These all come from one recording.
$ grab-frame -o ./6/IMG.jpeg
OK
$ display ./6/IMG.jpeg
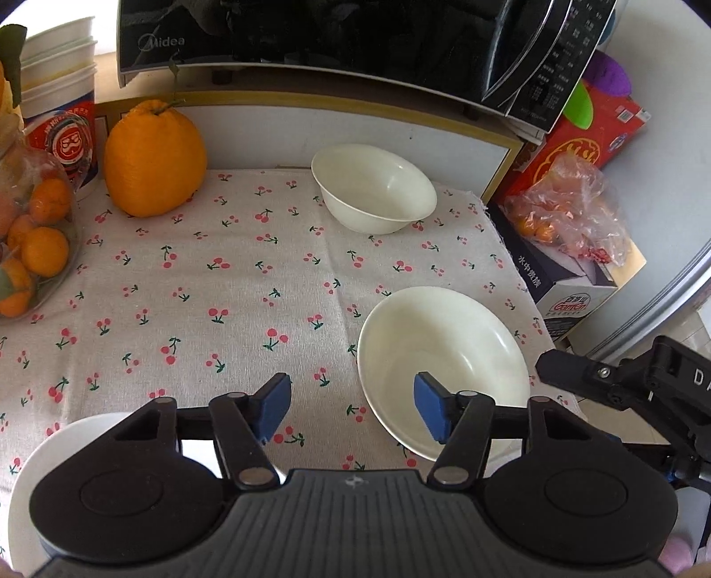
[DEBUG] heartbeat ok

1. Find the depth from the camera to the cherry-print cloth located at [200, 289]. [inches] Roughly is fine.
9
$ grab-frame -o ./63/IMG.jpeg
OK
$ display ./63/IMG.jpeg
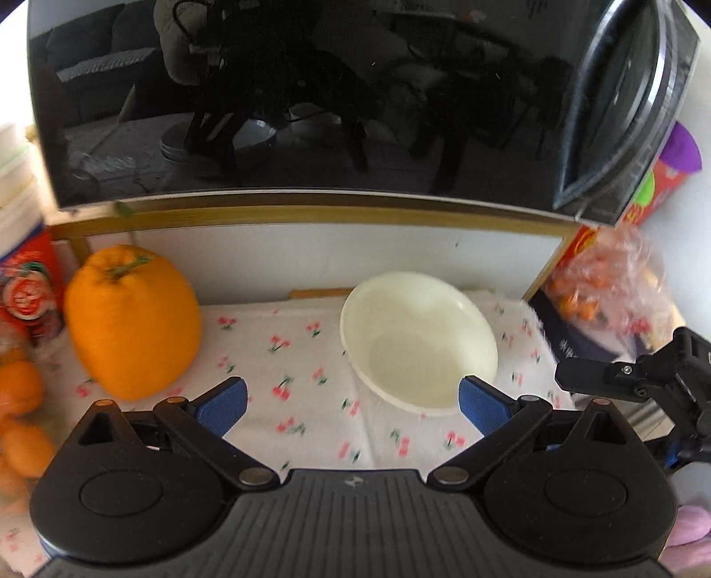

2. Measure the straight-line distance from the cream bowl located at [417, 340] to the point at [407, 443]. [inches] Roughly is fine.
3
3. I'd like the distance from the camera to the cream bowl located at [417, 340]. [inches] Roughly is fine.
10
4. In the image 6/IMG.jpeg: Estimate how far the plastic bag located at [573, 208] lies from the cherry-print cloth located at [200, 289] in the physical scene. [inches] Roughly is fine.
22
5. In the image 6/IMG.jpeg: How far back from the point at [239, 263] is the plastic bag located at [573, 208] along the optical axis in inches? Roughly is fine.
9
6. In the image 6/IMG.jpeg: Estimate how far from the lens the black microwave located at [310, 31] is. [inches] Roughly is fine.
8
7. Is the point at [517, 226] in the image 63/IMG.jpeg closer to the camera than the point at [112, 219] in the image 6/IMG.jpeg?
Nope
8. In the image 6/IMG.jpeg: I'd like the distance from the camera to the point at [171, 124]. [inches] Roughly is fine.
8
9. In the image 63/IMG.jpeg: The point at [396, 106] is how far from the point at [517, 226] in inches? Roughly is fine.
8
